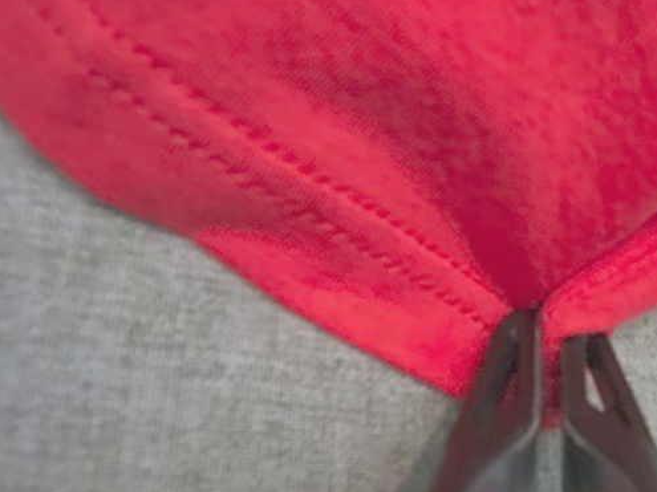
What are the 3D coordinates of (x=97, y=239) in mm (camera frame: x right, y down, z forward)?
(-25, 0, 84)

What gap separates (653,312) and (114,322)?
0.250 ft

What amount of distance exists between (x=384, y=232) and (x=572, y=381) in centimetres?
3.2

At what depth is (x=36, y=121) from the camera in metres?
0.086

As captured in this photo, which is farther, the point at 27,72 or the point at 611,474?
the point at 27,72

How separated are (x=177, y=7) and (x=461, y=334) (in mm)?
52

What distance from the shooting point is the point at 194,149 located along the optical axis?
0.084m

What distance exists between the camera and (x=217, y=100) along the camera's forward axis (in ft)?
0.279

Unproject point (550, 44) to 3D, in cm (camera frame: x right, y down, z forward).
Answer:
(2.7, -2.5, 7.9)

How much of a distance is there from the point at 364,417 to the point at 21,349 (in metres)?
0.038

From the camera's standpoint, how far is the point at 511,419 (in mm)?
74

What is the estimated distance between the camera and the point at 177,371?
81 millimetres

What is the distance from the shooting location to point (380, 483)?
0.082 m

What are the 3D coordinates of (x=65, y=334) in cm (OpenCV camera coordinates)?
(-2.7, 1.0, 8.1)

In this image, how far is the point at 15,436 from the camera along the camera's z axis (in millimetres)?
77

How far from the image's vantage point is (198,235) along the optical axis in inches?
3.44

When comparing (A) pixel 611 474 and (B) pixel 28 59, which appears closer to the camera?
(A) pixel 611 474

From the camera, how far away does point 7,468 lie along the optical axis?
7.6 centimetres

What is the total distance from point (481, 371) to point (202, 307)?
3.5cm
